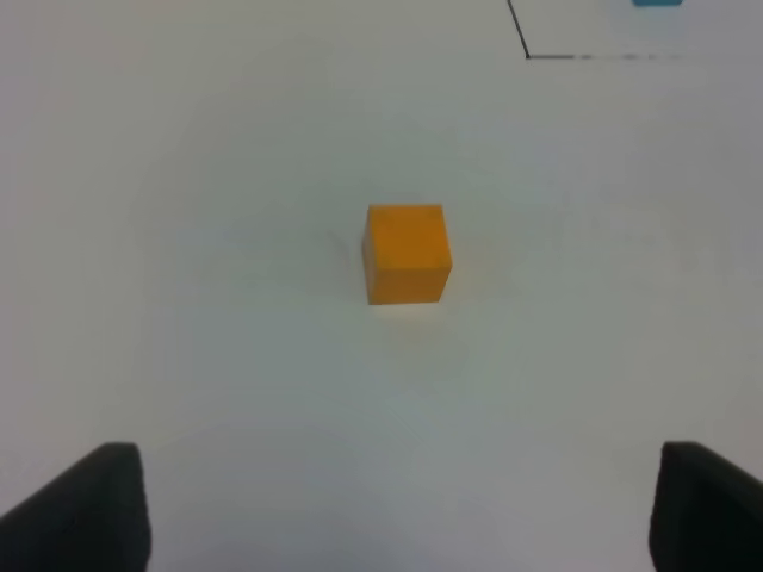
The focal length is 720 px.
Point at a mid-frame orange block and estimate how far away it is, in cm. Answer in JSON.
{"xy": [407, 250], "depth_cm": 35.7}
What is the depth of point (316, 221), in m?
0.415
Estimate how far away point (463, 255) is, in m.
0.411
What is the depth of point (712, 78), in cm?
53.7
